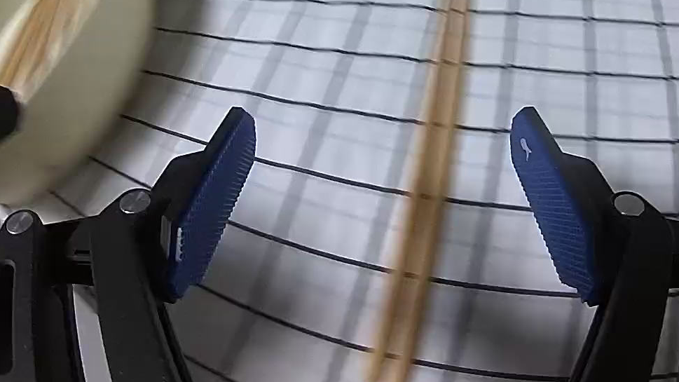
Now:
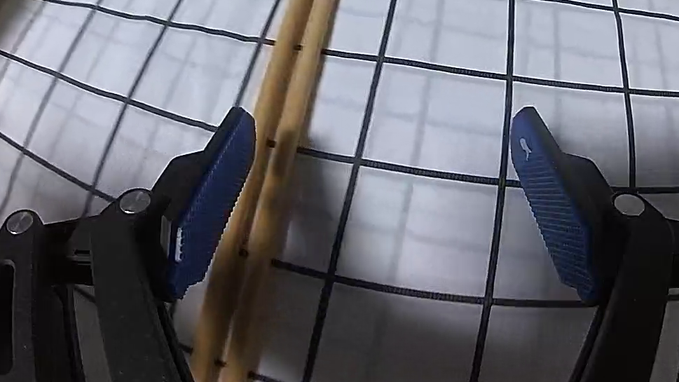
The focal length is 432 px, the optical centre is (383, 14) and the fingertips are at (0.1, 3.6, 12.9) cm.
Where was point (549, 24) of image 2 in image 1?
[620, 95]
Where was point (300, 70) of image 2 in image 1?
[443, 143]
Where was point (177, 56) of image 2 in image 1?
[339, 134]
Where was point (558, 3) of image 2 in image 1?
[626, 78]
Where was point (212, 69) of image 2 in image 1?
[372, 144]
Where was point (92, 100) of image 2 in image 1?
[266, 170]
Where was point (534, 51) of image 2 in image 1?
[609, 117]
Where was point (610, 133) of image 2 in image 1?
[662, 175]
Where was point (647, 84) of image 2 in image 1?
out of view
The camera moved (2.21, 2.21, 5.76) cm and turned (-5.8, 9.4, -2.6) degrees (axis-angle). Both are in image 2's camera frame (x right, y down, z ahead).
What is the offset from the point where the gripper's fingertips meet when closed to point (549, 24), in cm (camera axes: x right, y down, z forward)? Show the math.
Match in image 1: (620, 95)
Lens distortion: too large to triangulate
Depth by eye ~ 16.0 cm
Right of the camera ~ 6.5 cm
Down from the camera ~ 0.4 cm
Offset = (right, down, depth) - fingertips = (6.5, 0.4, 16.0) - (0.1, 3.6, 12.9) = (6.4, -3.2, 3.1) cm
Between the fingers? no
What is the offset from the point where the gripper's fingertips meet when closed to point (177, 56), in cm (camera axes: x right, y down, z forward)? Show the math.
Match in image 1: (339, 134)
Lens distortion: too large to triangulate
Depth by eye ~ 15.7 cm
Right of the camera ~ -8.2 cm
Down from the camera ~ 1.7 cm
Offset = (right, down, depth) - fingertips = (-8.2, 1.7, 15.7) - (0.1, 3.6, 12.9) = (-8.3, -1.9, 2.8) cm
Between the fingers? no
